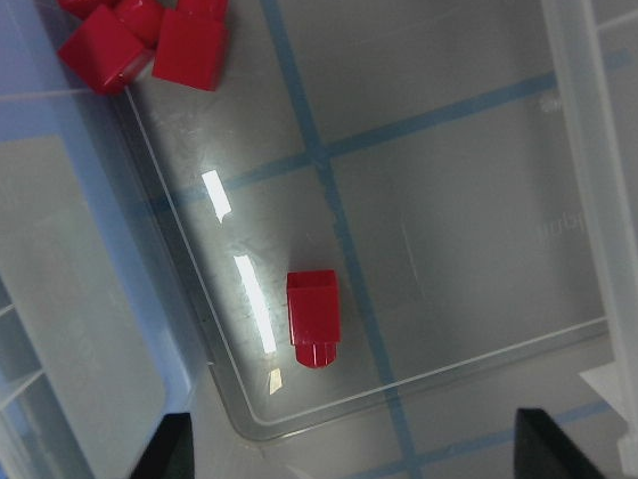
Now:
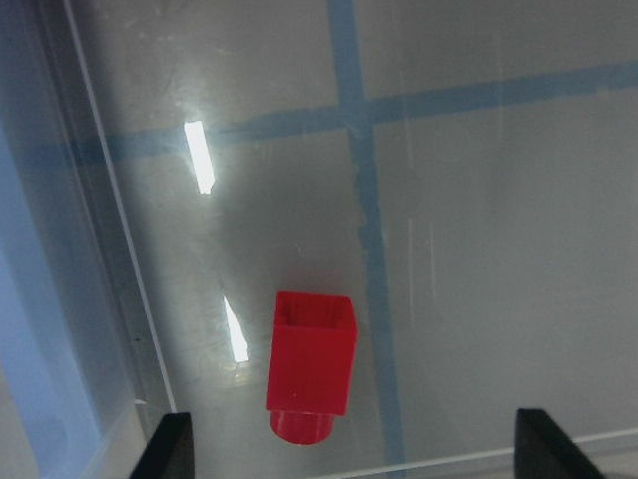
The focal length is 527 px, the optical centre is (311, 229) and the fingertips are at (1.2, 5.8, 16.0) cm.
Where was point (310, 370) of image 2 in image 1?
[314, 314]
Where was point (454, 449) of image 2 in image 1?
[426, 367]
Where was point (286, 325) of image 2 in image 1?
[295, 288]
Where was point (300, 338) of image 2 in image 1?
[305, 294]
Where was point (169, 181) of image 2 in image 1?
[211, 214]
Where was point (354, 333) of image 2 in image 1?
[337, 287]
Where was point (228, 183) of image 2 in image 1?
[246, 209]
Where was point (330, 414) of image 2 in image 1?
[333, 342]
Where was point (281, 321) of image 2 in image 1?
[292, 287]
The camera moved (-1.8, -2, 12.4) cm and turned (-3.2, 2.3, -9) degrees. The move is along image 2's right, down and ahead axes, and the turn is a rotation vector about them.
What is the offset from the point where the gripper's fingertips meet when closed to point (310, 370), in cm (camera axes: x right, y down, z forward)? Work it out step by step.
Same point in image 1: (314, 314)
Lens distortion: small
Corrected for the turn = (314, 314) rotated by (3.2, -2.3, 9) degrees = (282, 282)
Parallax in y = 282 - 370 = -88 px
Pixels from centre = 282 - 229 = 53 px
Depth = (focal length * move down - pixels from centre * move ahead) / parallax = (527 * (-2) - 53 * 12.4) / (-88) = (-1054 - 657.2) / (-88) = -1711.2 / (-88) = 19.4 cm
Right of the camera = (x - centre x) * depth / focal length = (310 - 311) * 19.4 / 527 = 0.0 cm
Down from the camera = (y - centre y) * depth / focal length = (370 - 229) * 19.4 / 527 = 5.2 cm
Offset = (right, down, depth) - fingertips = (0.0, 5.2, 19.4) - (1.2, 5.8, 16.0) = (-1.2, -0.6, 3.4) cm
Is that point where the fingertips would close? no
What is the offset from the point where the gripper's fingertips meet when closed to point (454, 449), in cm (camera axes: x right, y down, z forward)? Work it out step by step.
Same point in image 1: (426, 367)
Lens distortion: small
Corrected for the turn = (426, 367) rotated by (3.2, -2.3, 9) degrees = (383, 349)
Parallax in y = 349 - 449 = -100 px
Pixels from centre = 349 - 229 = 120 px
Depth = (focal length * move down - pixels from centre * move ahead) / parallax = (527 * (-2) - 120 * 12.4) / (-100) = (-1054 - 1488) / (-100) = -2542 / (-100) = 25.4 cm
Right of the camera = (x - centre x) * depth / focal length = (454 - 311) * 25.4 / 527 = 6.9 cm
Down from the camera = (y - centre y) * depth / focal length = (449 - 229) * 25.4 / 527 = 10.6 cm
Offset = (right, down, depth) - fingertips = (6.9, 10.6, 25.4) - (1.2, 5.8, 16.0) = (5.7, 4.8, 9.4) cm
Is that point where the fingertips would close? no
